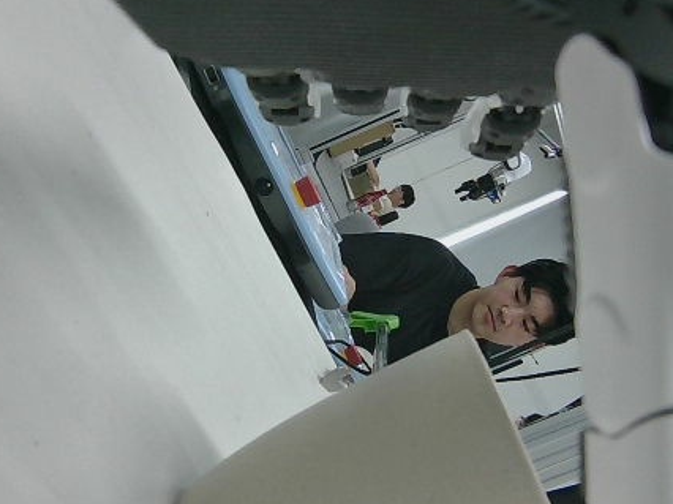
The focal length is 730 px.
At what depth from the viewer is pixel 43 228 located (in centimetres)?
22.5

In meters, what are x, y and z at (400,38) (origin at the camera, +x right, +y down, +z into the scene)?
(0.007, -0.025, 0.085)

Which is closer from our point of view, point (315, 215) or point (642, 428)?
point (642, 428)

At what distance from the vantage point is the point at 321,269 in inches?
27.82

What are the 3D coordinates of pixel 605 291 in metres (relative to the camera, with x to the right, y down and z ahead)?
(0.032, 0.005, 0.085)

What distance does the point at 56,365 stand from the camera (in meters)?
0.199

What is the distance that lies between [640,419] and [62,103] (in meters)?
0.250

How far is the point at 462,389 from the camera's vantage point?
0.196 metres

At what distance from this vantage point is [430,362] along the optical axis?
210mm

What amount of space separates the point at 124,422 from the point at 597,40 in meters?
0.188

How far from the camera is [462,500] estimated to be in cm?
18.6

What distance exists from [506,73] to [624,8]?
2.0 cm

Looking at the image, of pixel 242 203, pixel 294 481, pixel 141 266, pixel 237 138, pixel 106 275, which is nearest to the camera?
pixel 294 481

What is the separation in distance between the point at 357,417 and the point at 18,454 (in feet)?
0.288

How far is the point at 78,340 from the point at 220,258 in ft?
0.641

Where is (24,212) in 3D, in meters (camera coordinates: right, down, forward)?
(-0.091, -0.012, 0.217)

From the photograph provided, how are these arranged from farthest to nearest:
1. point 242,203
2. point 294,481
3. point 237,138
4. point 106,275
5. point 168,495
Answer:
point 237,138
point 242,203
point 106,275
point 168,495
point 294,481

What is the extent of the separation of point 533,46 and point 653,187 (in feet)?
0.072

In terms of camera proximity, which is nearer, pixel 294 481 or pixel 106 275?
pixel 294 481

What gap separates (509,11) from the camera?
0.080m

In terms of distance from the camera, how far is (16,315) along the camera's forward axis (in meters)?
0.191

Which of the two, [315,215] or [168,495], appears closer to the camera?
[168,495]

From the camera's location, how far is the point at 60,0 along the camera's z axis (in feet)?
1.069
